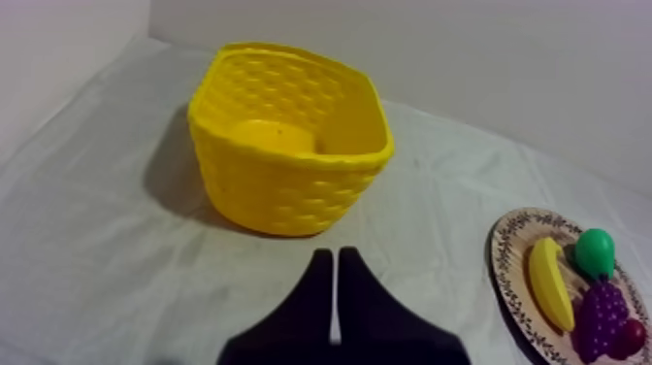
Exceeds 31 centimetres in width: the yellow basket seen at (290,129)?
Nope

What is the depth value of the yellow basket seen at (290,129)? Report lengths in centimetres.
51.6

